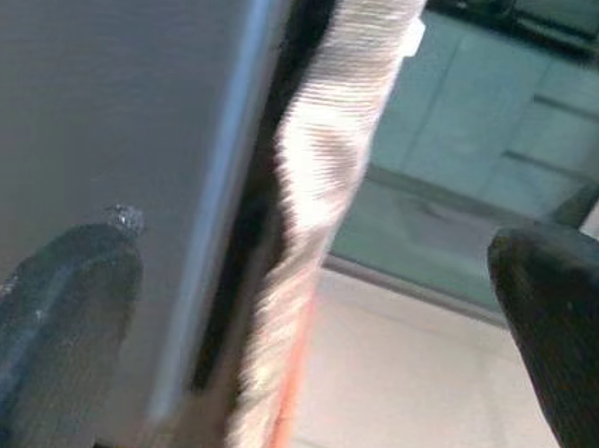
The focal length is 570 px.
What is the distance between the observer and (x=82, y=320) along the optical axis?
7.1cm

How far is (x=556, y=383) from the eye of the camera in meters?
0.083

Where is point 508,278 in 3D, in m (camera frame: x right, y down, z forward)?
(0.034, 0.009, 0.096)

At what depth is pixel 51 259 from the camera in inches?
2.96

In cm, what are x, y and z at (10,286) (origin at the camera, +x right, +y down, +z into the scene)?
(-3.7, 0.8, 7.1)

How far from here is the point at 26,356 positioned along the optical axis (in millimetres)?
62

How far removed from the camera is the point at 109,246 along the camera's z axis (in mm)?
82

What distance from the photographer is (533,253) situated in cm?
8.9

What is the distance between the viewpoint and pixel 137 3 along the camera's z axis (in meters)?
0.145

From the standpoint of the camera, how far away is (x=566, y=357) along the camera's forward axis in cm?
8.0

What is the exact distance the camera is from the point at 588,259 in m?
0.080
